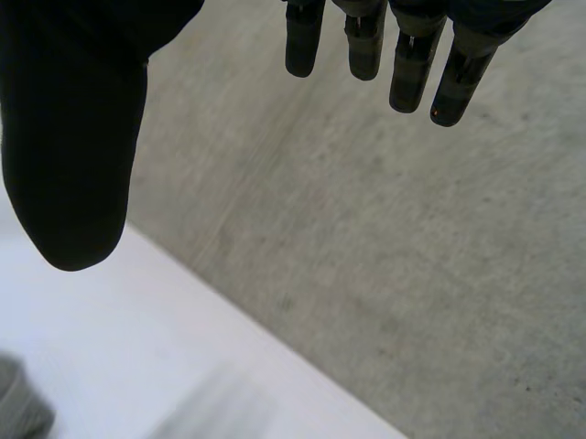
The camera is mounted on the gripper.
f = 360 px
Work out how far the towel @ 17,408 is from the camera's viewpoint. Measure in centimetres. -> It's about 33.4 centimetres away.
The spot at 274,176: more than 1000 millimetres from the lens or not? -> No.
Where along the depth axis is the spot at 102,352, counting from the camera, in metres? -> Estimated at 0.443 metres.
